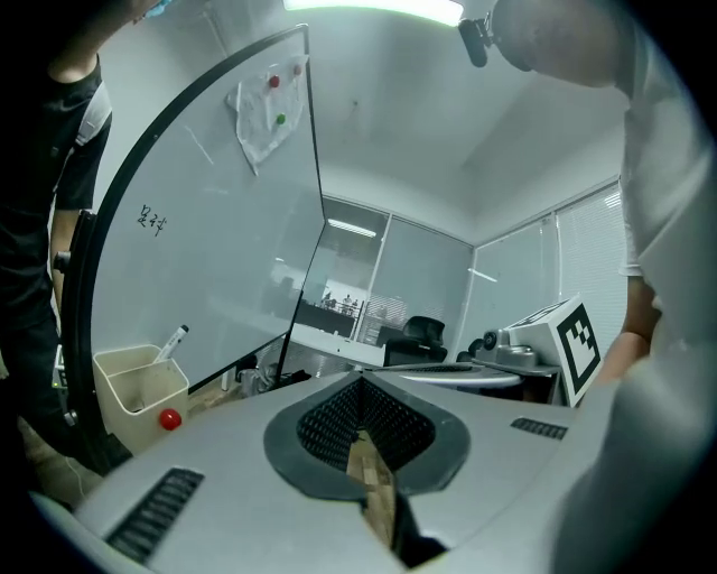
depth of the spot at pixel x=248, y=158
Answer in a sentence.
I'd say 0.9 ft.
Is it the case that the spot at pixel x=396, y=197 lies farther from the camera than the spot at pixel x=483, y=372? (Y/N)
Y
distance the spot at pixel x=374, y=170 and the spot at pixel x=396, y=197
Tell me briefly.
Just about 1.7 ft.
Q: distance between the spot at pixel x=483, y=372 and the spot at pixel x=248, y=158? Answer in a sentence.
They're about 1.7 ft apart.
